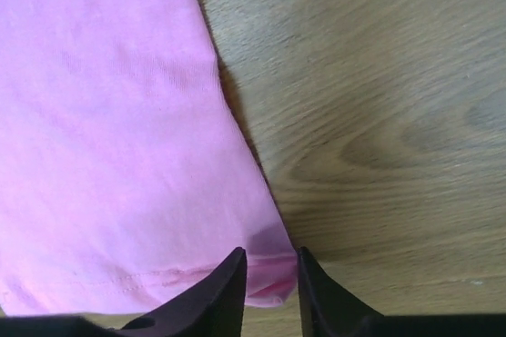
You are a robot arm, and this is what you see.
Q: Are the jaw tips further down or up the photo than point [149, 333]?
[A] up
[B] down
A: A
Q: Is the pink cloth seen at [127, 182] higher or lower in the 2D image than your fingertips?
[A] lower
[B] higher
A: B
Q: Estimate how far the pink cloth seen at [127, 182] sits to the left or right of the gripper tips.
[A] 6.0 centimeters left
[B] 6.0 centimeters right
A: A
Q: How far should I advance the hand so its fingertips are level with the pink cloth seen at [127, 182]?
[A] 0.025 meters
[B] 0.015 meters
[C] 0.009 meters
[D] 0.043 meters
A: A
